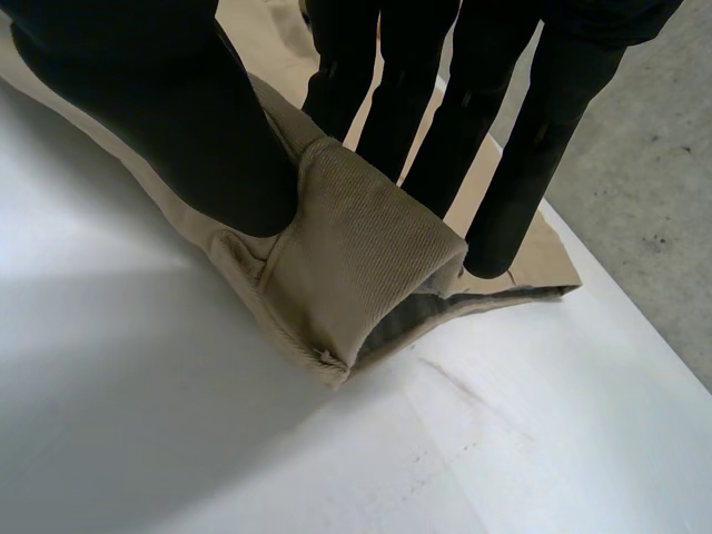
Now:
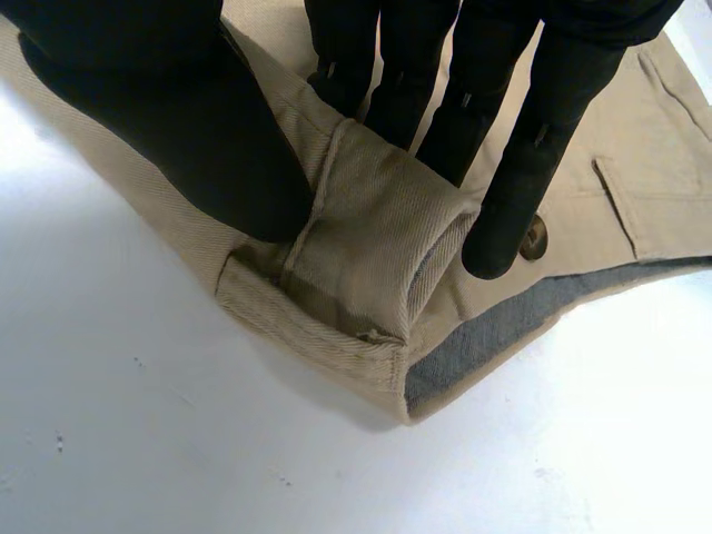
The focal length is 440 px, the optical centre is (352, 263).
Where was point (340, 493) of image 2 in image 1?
out of view
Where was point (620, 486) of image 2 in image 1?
out of view
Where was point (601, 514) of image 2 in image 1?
out of view
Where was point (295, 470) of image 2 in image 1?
out of view
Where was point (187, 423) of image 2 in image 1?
out of view
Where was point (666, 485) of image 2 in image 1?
out of view
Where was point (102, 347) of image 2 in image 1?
out of view
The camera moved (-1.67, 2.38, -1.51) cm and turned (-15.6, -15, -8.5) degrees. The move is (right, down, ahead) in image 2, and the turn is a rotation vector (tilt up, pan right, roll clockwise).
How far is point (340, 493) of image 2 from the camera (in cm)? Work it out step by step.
Same point in image 1: out of view, so can't triangulate
Depth by eye ~ 12.2 cm
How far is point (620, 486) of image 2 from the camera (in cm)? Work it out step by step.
Same point in image 1: out of view, so can't triangulate
Depth by eye ~ 17.2 cm
